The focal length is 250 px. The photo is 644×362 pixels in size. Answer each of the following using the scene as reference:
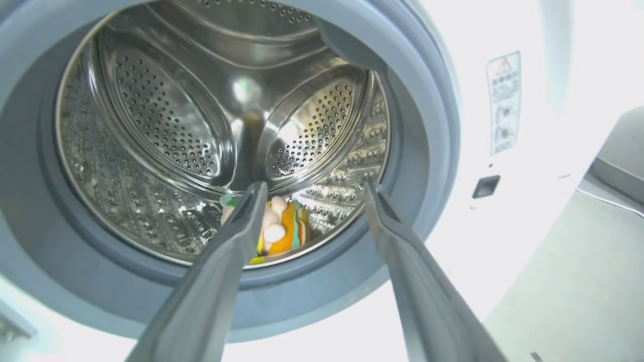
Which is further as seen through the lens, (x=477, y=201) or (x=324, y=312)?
(x=324, y=312)

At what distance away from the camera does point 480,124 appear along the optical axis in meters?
0.173

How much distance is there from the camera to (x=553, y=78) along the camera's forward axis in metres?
0.158

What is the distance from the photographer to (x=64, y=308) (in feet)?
0.600

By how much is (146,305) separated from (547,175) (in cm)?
37.3

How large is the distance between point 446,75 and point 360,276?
0.216 meters

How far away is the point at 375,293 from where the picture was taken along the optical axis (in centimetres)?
27.0

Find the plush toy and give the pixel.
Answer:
(278, 229)

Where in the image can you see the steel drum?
(166, 115)

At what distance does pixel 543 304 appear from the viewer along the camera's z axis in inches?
23.85

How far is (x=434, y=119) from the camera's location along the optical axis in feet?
0.557

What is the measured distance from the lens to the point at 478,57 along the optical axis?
145 millimetres

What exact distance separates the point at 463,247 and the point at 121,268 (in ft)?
1.071

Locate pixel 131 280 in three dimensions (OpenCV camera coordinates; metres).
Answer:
(-0.170, 0.096, 0.218)

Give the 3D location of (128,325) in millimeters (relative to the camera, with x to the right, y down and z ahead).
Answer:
(-167, 132, 208)

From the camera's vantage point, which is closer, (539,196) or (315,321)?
(539,196)

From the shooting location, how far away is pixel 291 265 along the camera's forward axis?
319 mm

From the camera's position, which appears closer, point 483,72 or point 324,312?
point 483,72

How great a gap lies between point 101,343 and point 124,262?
9.6 centimetres
